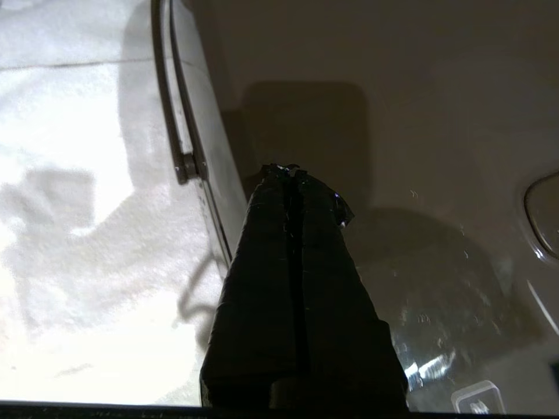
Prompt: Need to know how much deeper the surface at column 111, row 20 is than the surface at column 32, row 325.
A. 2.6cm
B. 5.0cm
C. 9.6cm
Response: B

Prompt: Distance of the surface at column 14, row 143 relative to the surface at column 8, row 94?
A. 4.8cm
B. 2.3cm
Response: A

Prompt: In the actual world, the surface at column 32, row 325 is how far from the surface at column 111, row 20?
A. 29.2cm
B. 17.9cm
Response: A

